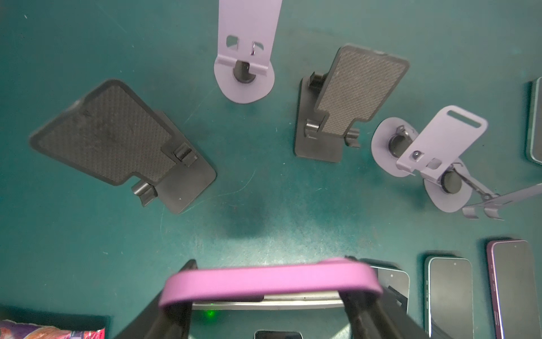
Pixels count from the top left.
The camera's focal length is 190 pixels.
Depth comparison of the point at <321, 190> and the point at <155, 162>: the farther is the point at <321, 190>.
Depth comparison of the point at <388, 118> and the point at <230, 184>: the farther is the point at <388, 118>.
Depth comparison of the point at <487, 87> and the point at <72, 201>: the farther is the point at <487, 87>.
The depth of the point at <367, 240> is 27.3 centimeters.
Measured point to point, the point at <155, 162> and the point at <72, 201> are 13.9 centimeters apart.
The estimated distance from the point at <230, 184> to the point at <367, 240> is 20.9 centimeters.
